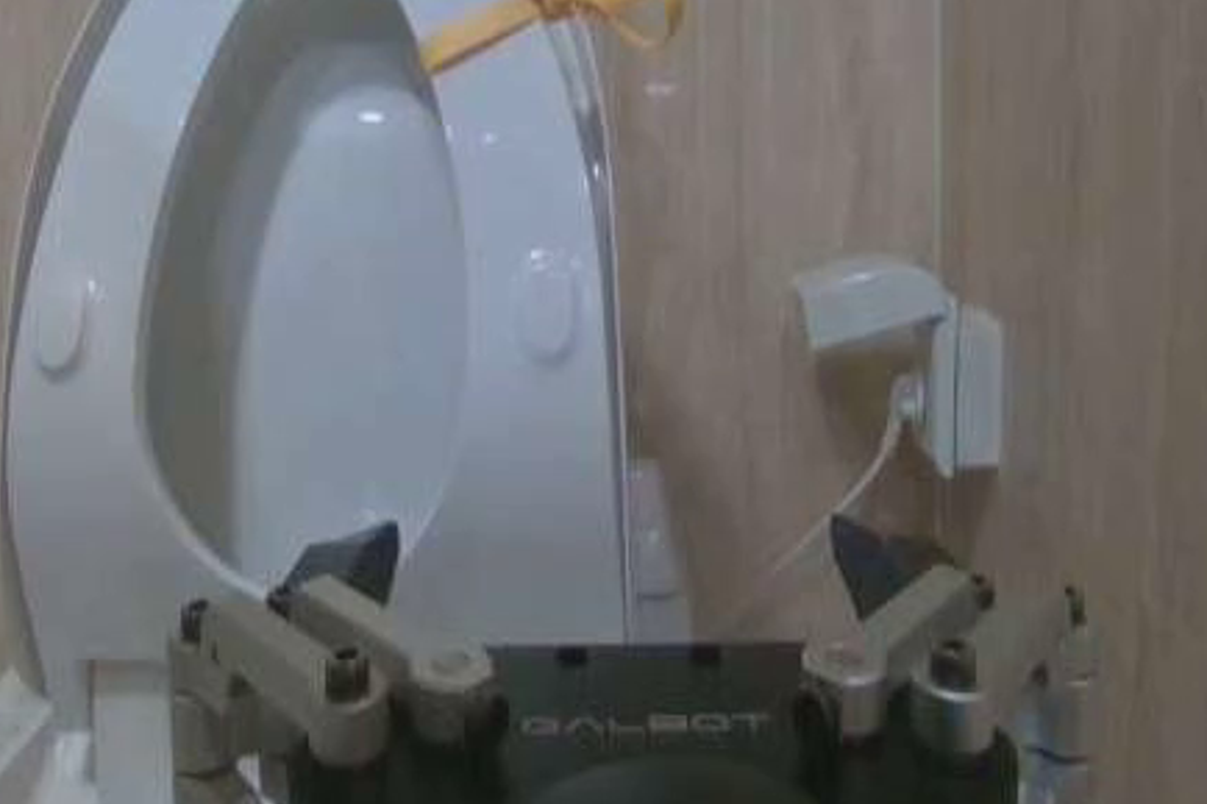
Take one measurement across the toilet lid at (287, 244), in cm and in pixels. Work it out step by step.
Physical span ≈ 37.3 cm
Edges: (17, 258), (609, 229)
Span in pixels = √((609 - 17)² + (258 - 229)²) = 593 px
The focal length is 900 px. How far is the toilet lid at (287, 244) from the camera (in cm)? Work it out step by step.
Depth = focal length × physical span / span in pixels = 900 × 37.3 / 593 = 56.6 cm
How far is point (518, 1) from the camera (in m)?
0.55
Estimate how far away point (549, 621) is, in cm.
51.2
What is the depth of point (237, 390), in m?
0.60
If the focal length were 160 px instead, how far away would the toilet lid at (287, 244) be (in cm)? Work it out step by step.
Depth = focal length × physical span / span in pixels = 160 × 37.3 / 593 = 10.1 cm
